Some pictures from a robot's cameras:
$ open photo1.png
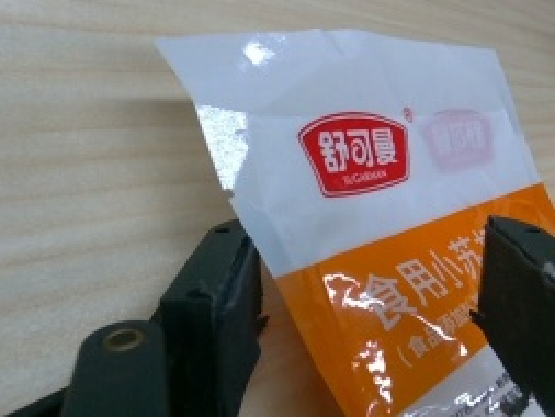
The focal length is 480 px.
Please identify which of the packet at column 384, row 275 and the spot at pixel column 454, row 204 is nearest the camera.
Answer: The packet at column 384, row 275
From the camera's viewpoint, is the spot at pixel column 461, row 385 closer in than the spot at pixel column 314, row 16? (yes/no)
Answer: Yes
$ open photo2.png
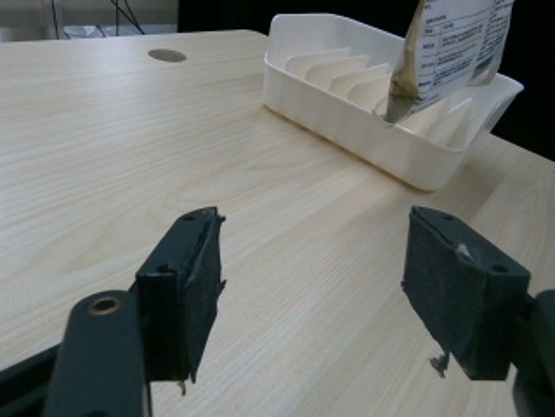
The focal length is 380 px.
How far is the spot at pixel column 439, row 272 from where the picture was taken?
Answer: ~8.4 cm
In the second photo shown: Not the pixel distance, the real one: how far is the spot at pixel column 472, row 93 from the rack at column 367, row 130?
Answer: ~14.2 cm
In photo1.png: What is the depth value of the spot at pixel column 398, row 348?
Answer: ~9.0 cm
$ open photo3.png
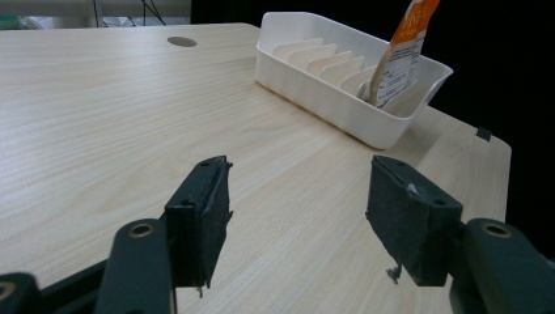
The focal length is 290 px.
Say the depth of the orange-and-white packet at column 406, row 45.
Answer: ~31.2 cm
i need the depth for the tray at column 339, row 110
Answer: ~34.3 cm
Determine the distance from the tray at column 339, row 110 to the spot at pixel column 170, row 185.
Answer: ~21.3 cm
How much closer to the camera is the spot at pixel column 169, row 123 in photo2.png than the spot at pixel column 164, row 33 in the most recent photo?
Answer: 15.4 cm
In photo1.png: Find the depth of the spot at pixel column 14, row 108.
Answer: ~10.8 cm
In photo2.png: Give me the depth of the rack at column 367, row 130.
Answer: ~34.5 cm
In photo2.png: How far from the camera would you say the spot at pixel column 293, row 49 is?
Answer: ~42.7 cm
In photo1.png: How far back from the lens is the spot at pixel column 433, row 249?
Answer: ~10.6 cm
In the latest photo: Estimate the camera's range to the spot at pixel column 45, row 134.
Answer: ~23.8 cm
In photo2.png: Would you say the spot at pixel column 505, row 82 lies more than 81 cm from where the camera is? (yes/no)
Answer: No
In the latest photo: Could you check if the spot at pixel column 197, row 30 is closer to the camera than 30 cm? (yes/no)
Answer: No
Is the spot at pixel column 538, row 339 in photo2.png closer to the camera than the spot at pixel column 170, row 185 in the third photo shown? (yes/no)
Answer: Yes
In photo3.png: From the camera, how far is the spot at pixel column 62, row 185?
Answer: ~20.2 cm
